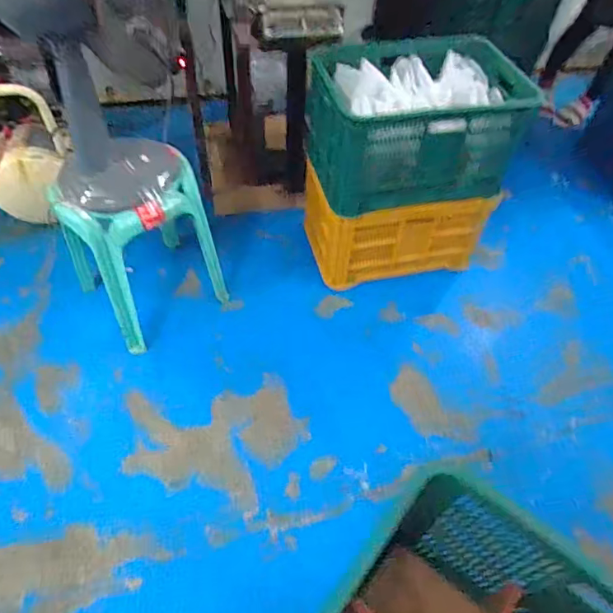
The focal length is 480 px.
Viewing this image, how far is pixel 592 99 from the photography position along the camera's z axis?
6.401 feet

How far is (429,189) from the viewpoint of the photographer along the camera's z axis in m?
1.283

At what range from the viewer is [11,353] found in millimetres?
1335

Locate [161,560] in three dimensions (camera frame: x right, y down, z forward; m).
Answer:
(-0.310, 0.542, 1.021)

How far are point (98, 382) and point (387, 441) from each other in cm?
78.2

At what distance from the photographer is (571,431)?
128.9cm

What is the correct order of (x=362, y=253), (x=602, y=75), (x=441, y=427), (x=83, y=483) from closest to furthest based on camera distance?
(x=83, y=483) < (x=441, y=427) < (x=362, y=253) < (x=602, y=75)

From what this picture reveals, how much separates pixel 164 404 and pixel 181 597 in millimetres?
452

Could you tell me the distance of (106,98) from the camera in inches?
45.67

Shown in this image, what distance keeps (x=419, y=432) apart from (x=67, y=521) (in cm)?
85.9

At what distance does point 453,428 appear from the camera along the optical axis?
1253 millimetres

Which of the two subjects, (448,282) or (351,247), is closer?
(351,247)

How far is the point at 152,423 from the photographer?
121.8 centimetres

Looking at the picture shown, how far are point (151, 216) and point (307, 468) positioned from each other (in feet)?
2.285

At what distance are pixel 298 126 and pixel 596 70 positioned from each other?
4.365 ft

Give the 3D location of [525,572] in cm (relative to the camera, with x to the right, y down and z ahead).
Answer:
(28.0, 34.0, 61.3)

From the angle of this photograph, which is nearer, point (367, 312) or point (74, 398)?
point (74, 398)

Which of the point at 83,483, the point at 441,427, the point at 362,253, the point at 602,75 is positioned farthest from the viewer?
the point at 602,75

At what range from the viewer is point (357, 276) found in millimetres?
1432

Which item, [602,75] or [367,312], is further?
[602,75]

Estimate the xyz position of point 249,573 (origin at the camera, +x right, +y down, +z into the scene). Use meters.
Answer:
(-0.122, 0.571, 1.022)

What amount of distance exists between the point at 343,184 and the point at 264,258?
51.7 centimetres

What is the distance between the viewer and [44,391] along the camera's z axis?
1278 mm
